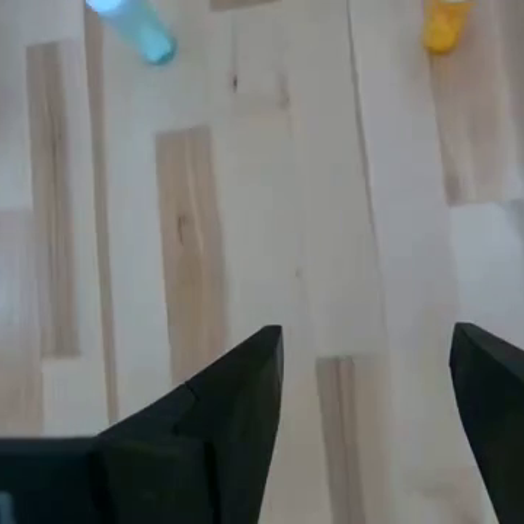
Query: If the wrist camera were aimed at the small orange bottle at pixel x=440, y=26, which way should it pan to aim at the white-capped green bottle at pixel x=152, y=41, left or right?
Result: Left.
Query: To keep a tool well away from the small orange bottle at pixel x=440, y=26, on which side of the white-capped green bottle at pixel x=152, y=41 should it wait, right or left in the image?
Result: Left.
